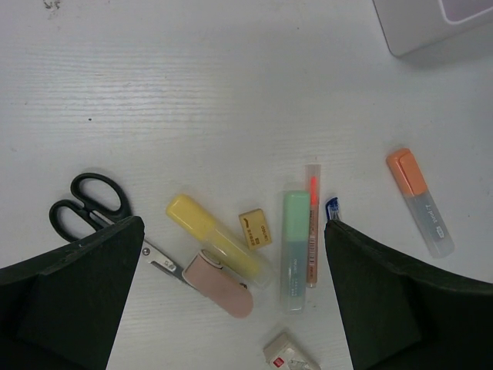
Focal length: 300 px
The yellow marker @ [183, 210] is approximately 2.5 cm in width.
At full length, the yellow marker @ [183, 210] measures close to 12.0 cm.
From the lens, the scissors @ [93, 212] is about 26.0 cm away.
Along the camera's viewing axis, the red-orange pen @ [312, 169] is 28.7 cm out.
